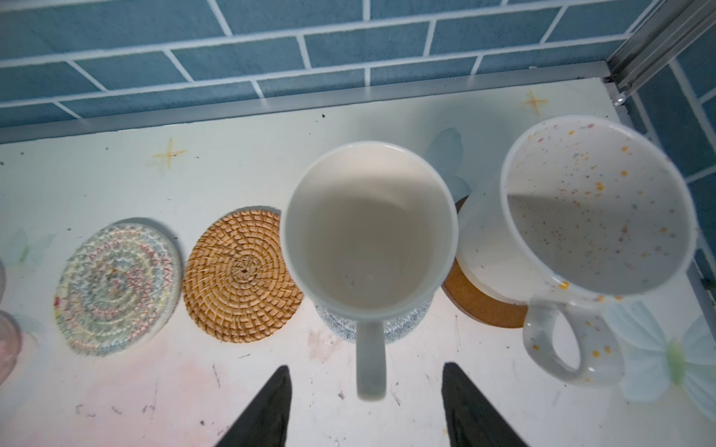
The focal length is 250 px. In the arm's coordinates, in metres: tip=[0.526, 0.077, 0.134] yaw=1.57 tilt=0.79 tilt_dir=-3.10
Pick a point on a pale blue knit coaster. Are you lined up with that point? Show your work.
Pale blue knit coaster: pixel (403, 327)
Where the gripper would land, going straight down: (362, 369)
Offset right in the picture ≈ 0.029 m
Offset up in the picture ≈ 0.016 m
Picture right, in the arm's axes = (cos(yaw), sin(yaw)) = (cos(1.57), sin(1.57)) = (0.001, 1.000)
Picture up, in the arm's axes = (-sin(yaw), cos(yaw)) = (-1.000, 0.001)
Move = offset right * picture right + offset up * picture up = 0.029 * (0.001, 1.000) + 0.016 * (-1.000, 0.001) = (-0.016, 0.029) m
Target = tip + move = (0.526, 0.077) + (-0.016, 0.029) = (0.510, 0.106) m
Length of the move = sqrt((-0.016)^2 + 0.029^2) = 0.033 m
Lined up (within 0.02 m)? 0.033 >= 0.02, so no
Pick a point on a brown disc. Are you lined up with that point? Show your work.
Brown disc: pixel (480, 306)
Where the gripper would land, going straight down: (362, 369)
Offset right in the picture ≈ 0.090 m
Offset up in the picture ≈ 0.030 m
Picture right, in the arm's axes = (cos(yaw), sin(yaw)) = (cos(1.57), sin(1.57)) = (0.001, 1.000)
Picture up, in the arm's axes = (-sin(yaw), cos(yaw)) = (-1.000, 0.001)
Move = offset right * picture right + offset up * picture up = 0.090 * (0.001, 1.000) + 0.030 * (-1.000, 0.001) = (-0.030, 0.090) m
Target = tip + move = (0.526, 0.077) + (-0.030, 0.090) = (0.496, 0.167) m
Length of the move = sqrt((-0.030)^2 + 0.090^2) = 0.095 m
Lined up (within 0.02 m)? 0.095 >= 0.02, so no
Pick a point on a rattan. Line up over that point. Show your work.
Rattan: pixel (239, 275)
Where the gripper would land, going straight down: (362, 369)
Offset right in the picture ≈ -0.110 m
Offset up in the picture ≈ 0.056 m
Picture right, in the arm's axes = (cos(yaw), sin(yaw)) = (cos(1.57), sin(1.57)) = (0.001, 1.000)
Picture up, in the arm's axes = (-sin(yaw), cos(yaw)) = (-1.000, 0.001)
Move = offset right * picture right + offset up * picture up = -0.110 * (0.001, 1.000) + 0.056 * (-1.000, 0.001) = (-0.056, -0.110) m
Target = tip + move = (0.526, 0.077) + (-0.056, -0.110) = (0.470, -0.033) m
Length of the move = sqrt((-0.056)^2 + (-0.110)^2) = 0.123 m
Lined up before the move (within 0.02 m)? 0.123 >= 0.02, so no
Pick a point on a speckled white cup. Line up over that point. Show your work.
Speckled white cup: pixel (593, 209)
Where the gripper would land, going straight down: (362, 369)
Offset right in the picture ≈ 0.149 m
Offset up in the picture ≈ 0.084 m
Picture right, in the arm's axes = (cos(yaw), sin(yaw)) = (cos(1.57), sin(1.57)) = (0.001, 1.000)
Picture up, in the arm's axes = (-sin(yaw), cos(yaw)) = (-1.000, 0.001)
Move = offset right * picture right + offset up * picture up = 0.149 * (0.001, 1.000) + 0.084 * (-1.000, 0.001) = (-0.084, 0.149) m
Target = tip + move = (0.526, 0.077) + (-0.084, 0.149) = (0.442, 0.226) m
Length of the move = sqrt((-0.084)^2 + 0.149^2) = 0.171 m
Lined up before the move (within 0.02 m)? 0.171 >= 0.02, so no
